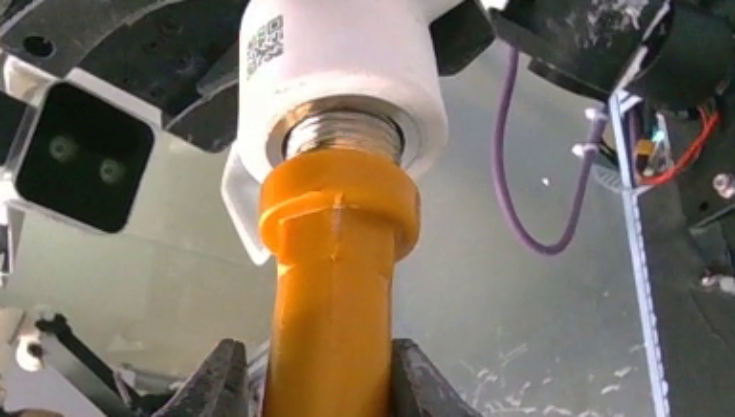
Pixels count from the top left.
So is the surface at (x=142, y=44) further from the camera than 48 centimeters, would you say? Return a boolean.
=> False
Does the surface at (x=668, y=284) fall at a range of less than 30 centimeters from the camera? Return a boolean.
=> False
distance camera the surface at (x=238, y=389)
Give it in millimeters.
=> It's about 112 millimeters away.
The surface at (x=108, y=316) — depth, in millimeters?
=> 1938 millimeters or so.
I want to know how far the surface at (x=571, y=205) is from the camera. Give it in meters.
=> Maybe 0.604 meters.
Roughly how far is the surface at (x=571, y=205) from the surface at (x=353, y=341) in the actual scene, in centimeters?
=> Close to 50.8 centimeters.
